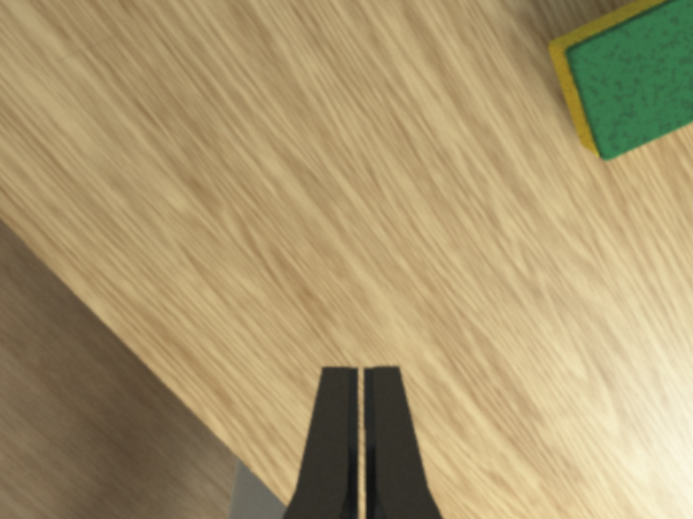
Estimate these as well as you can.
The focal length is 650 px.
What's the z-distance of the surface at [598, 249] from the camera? Roughly 343 millimeters.
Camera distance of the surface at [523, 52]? Roughly 299 millimeters.
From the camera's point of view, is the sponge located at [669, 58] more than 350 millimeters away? No.
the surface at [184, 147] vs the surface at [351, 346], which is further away The surface at [351, 346].
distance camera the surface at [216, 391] Roughly 371 millimeters.
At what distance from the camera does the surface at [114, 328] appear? Roughly 351 millimeters.
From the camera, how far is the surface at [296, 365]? Roughly 366 millimeters.
